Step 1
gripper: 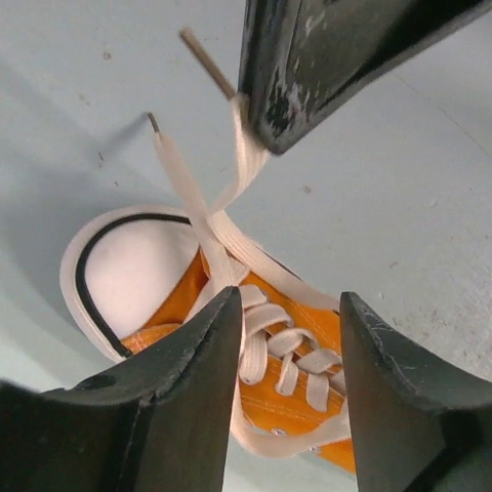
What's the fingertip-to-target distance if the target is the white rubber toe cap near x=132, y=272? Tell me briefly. Close to 82mm.
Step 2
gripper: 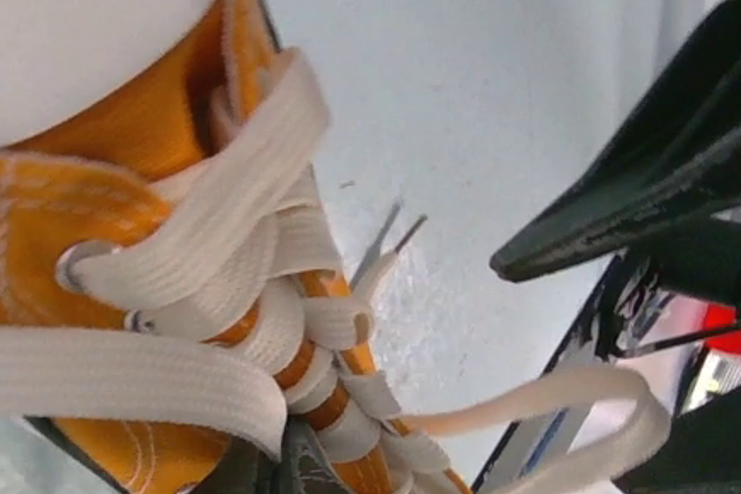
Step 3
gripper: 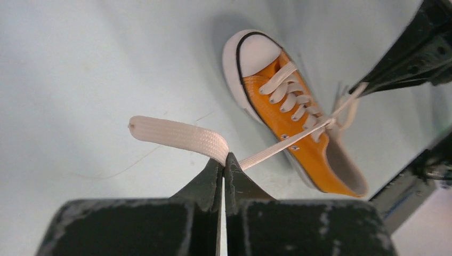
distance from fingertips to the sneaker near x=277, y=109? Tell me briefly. Something like 147mm.
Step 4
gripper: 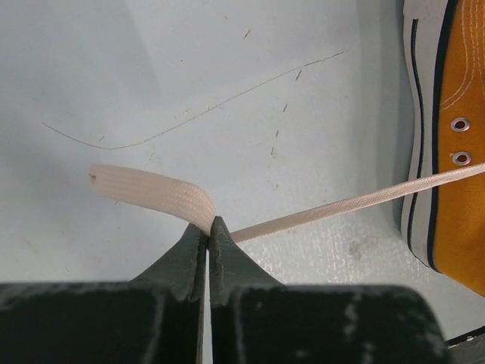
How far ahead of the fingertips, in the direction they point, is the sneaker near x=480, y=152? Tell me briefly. 41mm or so.
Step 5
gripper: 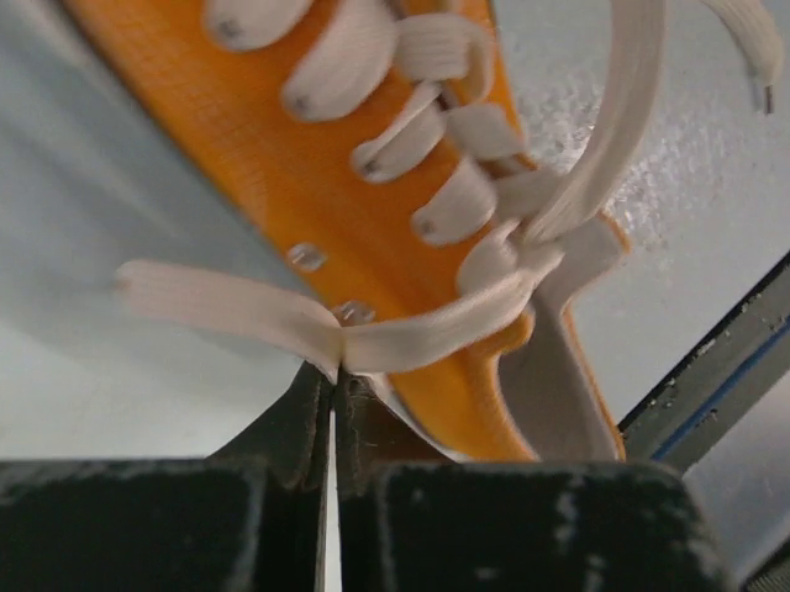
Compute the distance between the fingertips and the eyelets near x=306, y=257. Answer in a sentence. That's about 39mm.
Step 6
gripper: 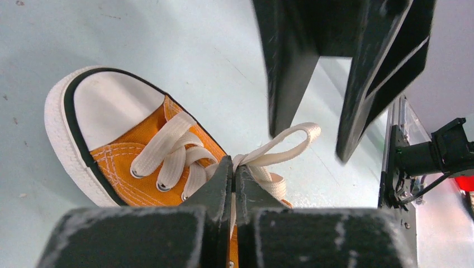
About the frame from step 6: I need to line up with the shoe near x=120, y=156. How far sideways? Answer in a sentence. It's 63mm left.
